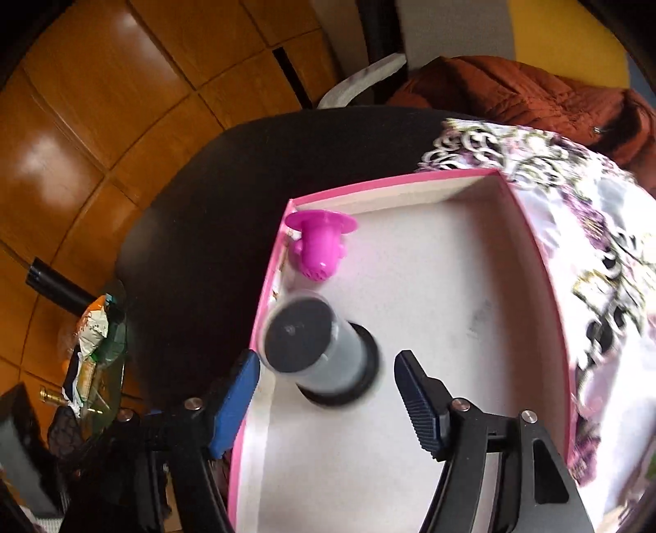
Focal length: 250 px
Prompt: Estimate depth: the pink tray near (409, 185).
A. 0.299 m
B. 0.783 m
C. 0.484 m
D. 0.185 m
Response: D

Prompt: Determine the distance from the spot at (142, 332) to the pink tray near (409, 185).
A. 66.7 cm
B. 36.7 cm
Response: B

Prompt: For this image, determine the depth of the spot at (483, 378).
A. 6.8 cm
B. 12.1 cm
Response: B

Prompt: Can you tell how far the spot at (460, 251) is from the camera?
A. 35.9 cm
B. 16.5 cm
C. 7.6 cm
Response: B

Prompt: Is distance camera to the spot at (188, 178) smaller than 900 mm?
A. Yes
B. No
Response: A

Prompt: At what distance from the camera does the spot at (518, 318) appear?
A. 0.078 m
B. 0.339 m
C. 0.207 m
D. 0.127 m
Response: D

